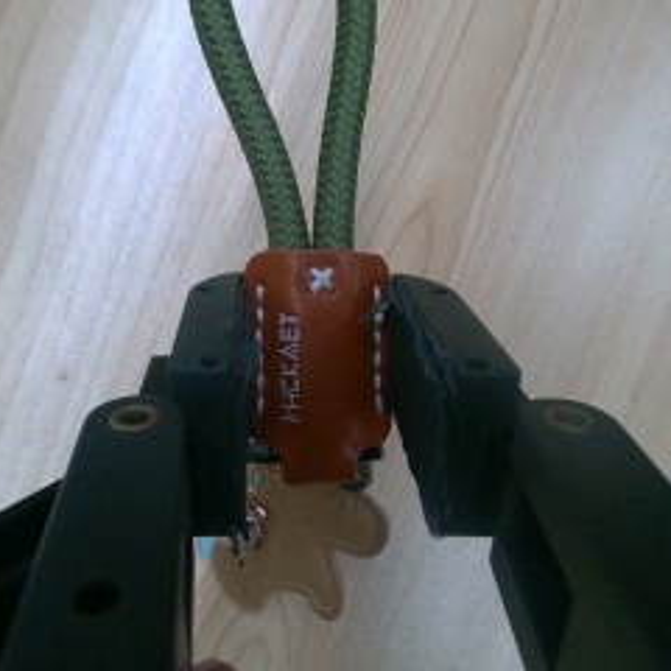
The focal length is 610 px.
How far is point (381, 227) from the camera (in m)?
0.17
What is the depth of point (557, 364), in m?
0.17
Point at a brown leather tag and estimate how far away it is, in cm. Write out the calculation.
Location: (317, 289)
Opposite edges: (316, 249), (321, 478)
Size in pixels = √((321 - 316)² + (478 - 249)²) = 229 px
Real size ≈ 4.0 cm
Distance from the camera = focal length · real size / size in pixels = 610 · 4.0 / 229 = 10.7 cm
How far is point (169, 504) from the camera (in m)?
0.06
